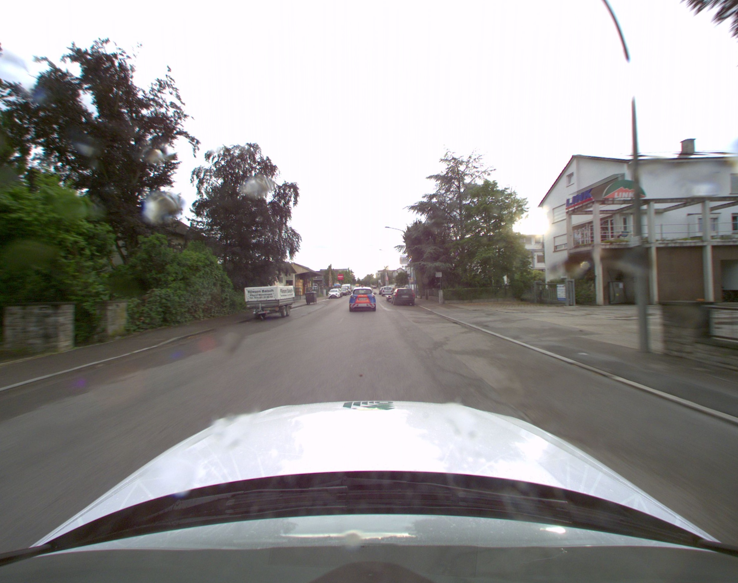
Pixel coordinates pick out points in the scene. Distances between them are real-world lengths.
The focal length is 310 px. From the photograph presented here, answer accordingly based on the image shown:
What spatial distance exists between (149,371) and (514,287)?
78.7 feet

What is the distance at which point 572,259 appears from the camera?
21.0 metres

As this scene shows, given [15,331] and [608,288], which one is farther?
[608,288]

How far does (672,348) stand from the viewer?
6.30 metres

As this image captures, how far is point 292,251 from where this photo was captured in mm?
24236

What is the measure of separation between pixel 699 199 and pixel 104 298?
31.1 meters

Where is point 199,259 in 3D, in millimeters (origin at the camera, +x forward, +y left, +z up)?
(15125, 8506, 1598)

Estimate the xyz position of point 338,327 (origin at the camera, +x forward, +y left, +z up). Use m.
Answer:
(11.85, 1.18, -1.38)

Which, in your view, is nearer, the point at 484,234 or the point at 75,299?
the point at 75,299

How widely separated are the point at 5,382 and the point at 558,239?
35527mm

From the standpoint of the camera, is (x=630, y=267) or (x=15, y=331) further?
(x=630, y=267)

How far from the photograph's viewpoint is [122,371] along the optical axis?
6.38 meters

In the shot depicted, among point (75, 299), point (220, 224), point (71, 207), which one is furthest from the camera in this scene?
point (220, 224)

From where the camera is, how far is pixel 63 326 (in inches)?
337

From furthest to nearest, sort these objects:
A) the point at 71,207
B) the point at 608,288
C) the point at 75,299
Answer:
the point at 608,288 > the point at 75,299 > the point at 71,207

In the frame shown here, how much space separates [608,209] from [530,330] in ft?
56.5

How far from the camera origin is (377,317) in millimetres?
15848

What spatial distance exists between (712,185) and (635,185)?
23.6 metres

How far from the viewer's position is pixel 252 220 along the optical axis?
22.1m

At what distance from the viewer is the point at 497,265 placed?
24.3 meters

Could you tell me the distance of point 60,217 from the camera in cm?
905

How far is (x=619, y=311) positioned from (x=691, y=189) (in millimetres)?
13991

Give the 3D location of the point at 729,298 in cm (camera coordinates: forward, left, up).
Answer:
(2026, -2341, -41)
